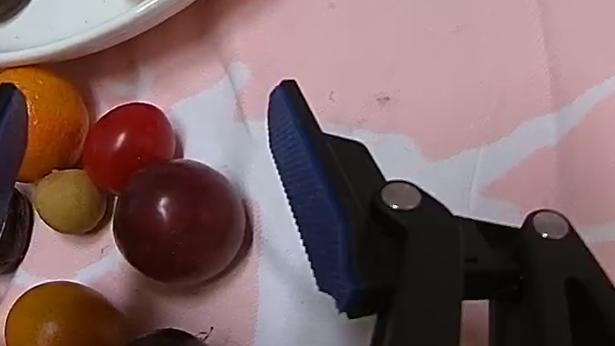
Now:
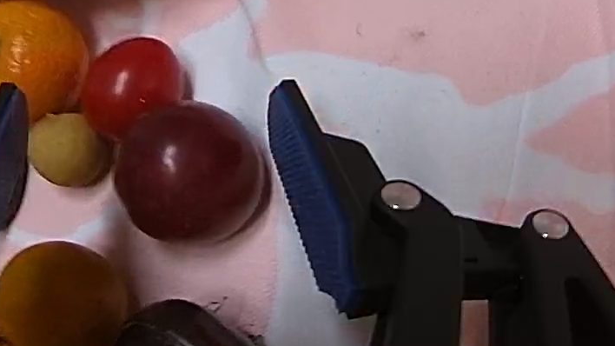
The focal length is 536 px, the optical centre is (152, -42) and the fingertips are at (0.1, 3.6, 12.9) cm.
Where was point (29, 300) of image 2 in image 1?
[35, 331]
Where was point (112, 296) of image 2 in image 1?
[111, 330]
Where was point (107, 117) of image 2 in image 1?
[106, 173]
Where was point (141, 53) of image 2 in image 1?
[136, 116]
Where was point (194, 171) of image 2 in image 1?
[185, 219]
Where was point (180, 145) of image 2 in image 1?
[172, 196]
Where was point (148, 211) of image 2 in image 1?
[143, 254]
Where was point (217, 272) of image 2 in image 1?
[205, 307]
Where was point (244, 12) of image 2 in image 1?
[229, 80]
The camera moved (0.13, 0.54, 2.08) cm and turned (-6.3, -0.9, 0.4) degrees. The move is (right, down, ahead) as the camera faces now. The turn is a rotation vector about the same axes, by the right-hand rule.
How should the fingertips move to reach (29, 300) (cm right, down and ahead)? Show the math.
Match in image 1: (35, 331)
Lens distortion: too large to triangulate
Depth by eye: about 11.3 cm
Right of the camera: about -3.1 cm
Down from the camera: about 8.7 cm
From the fingertips = (right, down, depth) - fingertips = (-3.1, 8.7, 11.3) - (0.1, 3.6, 12.9) = (-3.2, 5.1, -1.6) cm
Is that point where the fingertips would close? no
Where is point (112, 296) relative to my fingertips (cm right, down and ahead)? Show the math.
Match in image 1: (111, 330)
Lens distortion: too large to triangulate
Depth by eye: about 11.6 cm
Right of the camera: about -1.0 cm
Down from the camera: about 8.6 cm
From the fingertips = (right, down, depth) - fingertips = (-1.0, 8.6, 11.6) - (0.1, 3.6, 12.9) = (-1.1, 5.0, -1.3) cm
Is that point where the fingertips would close? no
